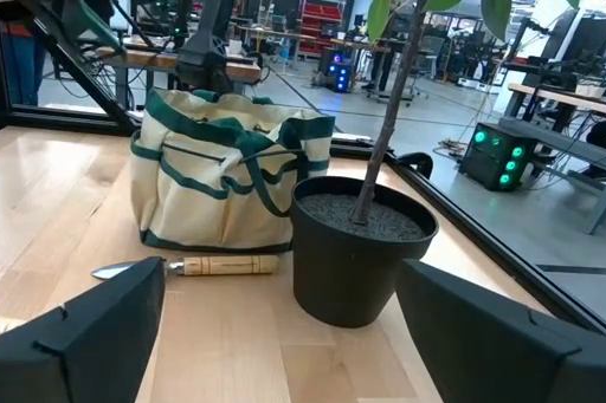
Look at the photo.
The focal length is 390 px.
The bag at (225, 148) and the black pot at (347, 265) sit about 14 cm from each other.
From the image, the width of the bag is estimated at 15 cm.
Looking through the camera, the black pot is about 28 cm away.
